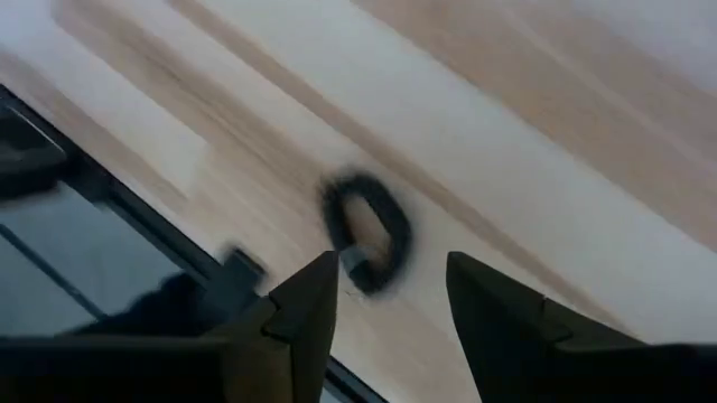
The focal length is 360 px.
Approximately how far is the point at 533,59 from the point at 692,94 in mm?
49

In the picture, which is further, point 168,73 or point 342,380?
point 342,380

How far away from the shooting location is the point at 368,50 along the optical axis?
14.3 cm

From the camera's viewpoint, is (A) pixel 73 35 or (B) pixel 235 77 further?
(A) pixel 73 35

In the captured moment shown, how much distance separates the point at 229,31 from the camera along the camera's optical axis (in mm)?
160

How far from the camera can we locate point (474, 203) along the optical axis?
14.7 cm

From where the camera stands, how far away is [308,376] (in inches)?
2.80

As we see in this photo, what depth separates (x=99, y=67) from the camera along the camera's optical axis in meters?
0.19

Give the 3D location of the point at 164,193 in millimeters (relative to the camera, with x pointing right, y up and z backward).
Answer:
(-108, 6, -199)

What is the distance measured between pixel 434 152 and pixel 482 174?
21 millimetres

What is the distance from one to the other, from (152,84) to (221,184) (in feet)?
0.20

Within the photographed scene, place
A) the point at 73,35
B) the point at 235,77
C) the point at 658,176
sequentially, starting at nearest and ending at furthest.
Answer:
the point at 658,176, the point at 235,77, the point at 73,35

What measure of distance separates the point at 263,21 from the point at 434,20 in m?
0.07

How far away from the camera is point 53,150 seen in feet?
0.62

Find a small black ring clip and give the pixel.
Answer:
(394, 237)

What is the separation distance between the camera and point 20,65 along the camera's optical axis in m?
0.21

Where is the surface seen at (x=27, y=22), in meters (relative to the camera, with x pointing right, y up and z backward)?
(-0.181, 0.098, -0.196)

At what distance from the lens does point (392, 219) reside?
0.517 feet
